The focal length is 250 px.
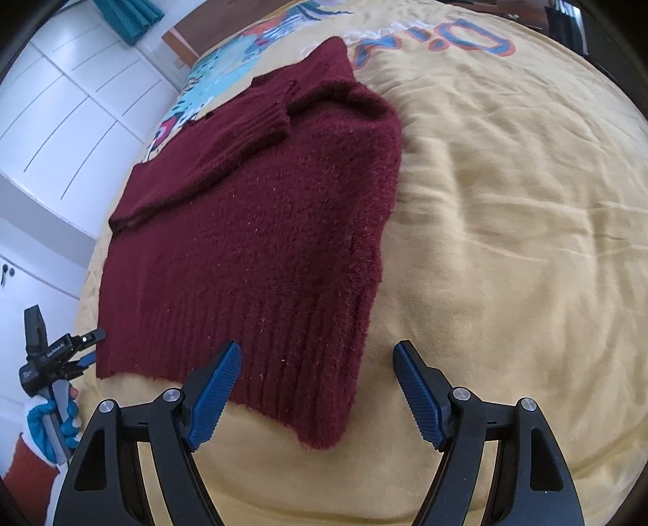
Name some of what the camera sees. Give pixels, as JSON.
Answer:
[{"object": "wooden headboard", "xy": [182, 36]}]

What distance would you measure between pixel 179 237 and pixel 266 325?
15.5cm

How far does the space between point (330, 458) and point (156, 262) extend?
9.92 inches

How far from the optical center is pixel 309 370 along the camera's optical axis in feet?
0.39

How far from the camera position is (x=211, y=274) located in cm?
18.2

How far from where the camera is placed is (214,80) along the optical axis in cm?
63.8

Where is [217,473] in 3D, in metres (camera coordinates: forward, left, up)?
(0.133, 0.078, -0.150)

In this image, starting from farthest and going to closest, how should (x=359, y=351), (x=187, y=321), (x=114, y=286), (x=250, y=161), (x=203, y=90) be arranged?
1. (x=203, y=90)
2. (x=114, y=286)
3. (x=250, y=161)
4. (x=187, y=321)
5. (x=359, y=351)

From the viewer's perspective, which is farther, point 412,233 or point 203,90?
point 203,90

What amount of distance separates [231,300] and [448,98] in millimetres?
237

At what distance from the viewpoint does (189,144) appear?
29.8cm

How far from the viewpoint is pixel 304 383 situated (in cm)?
11.8

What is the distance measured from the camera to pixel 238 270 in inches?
6.67

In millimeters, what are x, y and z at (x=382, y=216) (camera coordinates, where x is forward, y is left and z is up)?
(114, -30, 28)

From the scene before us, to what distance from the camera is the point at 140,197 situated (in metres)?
0.33

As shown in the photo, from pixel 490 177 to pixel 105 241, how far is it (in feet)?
2.35

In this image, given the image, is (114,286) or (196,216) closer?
(196,216)

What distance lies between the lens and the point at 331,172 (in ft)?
0.53
